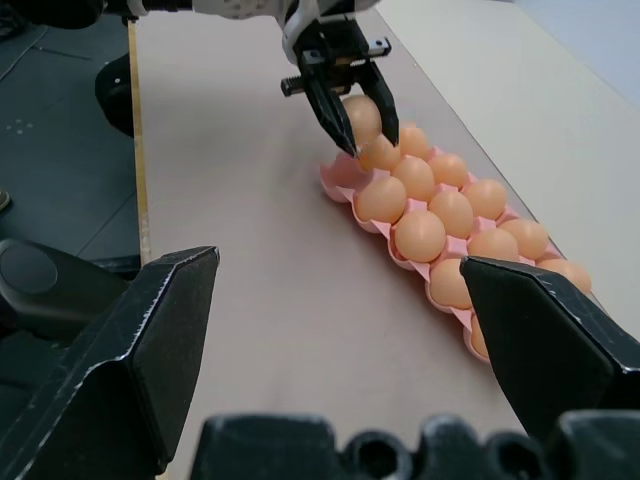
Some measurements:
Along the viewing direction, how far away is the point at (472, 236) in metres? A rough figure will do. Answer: I'd say 0.33 m.
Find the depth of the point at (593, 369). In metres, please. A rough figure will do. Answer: Maybe 0.06 m.
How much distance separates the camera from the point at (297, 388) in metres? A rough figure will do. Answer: Somewhere near 0.25 m.
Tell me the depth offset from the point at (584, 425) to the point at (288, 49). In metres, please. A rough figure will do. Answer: Close to 0.28 m.
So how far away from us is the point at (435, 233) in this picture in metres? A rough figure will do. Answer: Somewhere near 0.30 m.
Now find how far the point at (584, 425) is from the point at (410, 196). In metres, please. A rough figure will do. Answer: The distance is about 0.31 m.
